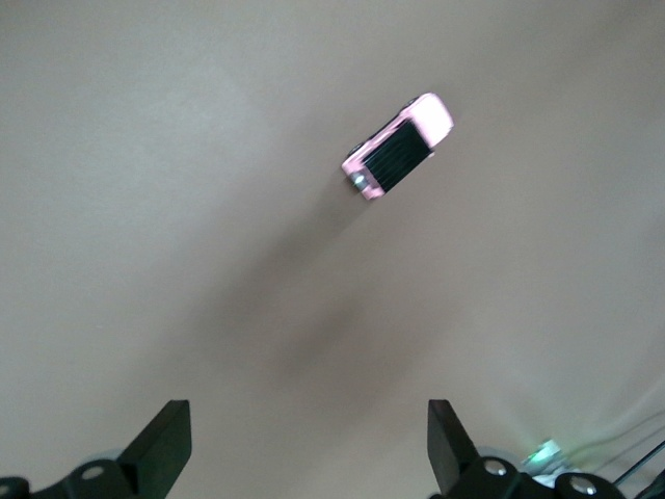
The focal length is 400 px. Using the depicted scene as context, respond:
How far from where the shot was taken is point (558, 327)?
0.562 m

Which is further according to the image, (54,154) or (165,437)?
(54,154)

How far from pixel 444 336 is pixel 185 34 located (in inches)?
17.38

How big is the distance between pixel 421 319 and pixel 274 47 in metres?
0.348

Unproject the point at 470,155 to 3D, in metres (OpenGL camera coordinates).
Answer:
(0.158, 0.116, -0.473)

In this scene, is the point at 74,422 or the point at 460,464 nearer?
the point at 460,464

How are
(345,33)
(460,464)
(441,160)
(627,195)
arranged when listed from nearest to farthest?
(460,464) < (345,33) < (441,160) < (627,195)

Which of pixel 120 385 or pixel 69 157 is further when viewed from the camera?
pixel 120 385

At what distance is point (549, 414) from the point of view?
1.947ft

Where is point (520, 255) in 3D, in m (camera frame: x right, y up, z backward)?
(0.239, -0.002, -0.520)

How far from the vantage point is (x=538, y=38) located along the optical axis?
1.526 ft

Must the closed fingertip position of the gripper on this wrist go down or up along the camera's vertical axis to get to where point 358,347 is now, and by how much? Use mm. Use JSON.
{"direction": "down", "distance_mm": 51}

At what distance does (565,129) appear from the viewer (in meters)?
0.499

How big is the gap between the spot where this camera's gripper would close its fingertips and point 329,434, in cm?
37.6

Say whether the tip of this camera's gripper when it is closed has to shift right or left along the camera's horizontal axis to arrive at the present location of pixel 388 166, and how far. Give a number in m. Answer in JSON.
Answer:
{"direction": "right", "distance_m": 0.064}

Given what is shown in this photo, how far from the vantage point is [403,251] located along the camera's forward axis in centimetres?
47.7

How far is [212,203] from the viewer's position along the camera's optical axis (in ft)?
1.347

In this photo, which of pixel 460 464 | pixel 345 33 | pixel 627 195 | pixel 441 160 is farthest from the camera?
pixel 627 195

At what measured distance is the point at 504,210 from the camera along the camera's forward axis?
0.501m

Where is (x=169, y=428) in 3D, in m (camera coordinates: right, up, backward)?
(-0.055, -0.058, -0.132)

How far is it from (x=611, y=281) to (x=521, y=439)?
264 mm

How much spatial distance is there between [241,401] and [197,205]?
0.229 metres

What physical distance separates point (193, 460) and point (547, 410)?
1.620ft

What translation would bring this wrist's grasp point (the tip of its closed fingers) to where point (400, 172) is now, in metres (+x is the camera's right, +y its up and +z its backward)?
(0.078, 0.148, -0.257)

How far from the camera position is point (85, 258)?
1.283 feet

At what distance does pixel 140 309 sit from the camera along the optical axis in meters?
0.414

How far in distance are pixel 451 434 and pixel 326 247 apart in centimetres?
33.8
